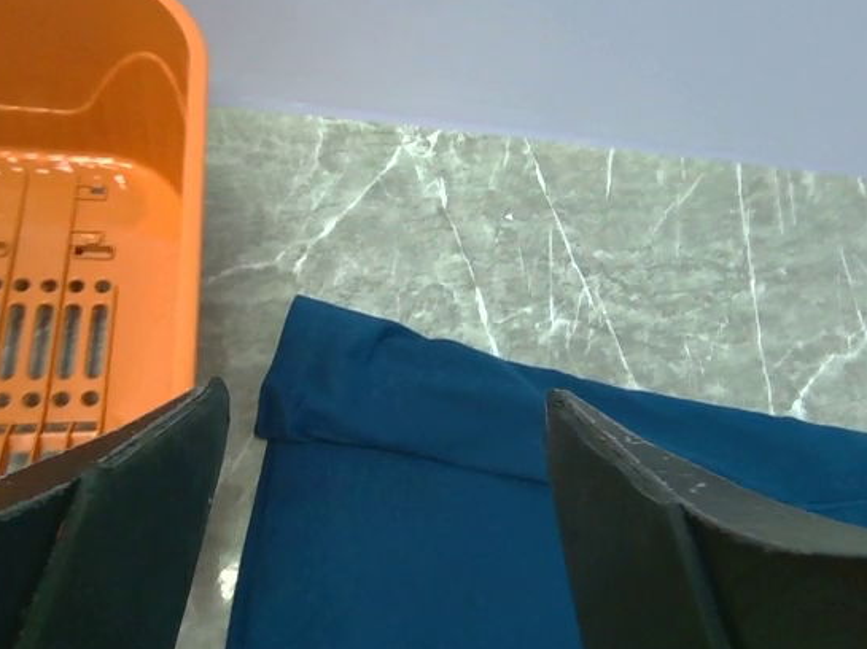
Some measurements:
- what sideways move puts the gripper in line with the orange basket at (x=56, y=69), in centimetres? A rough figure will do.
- 22 centimeters left
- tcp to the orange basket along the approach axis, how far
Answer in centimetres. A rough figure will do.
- 28 centimeters
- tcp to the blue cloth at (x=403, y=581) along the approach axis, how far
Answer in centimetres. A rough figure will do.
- 4 centimeters
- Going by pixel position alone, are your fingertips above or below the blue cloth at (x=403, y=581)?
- above
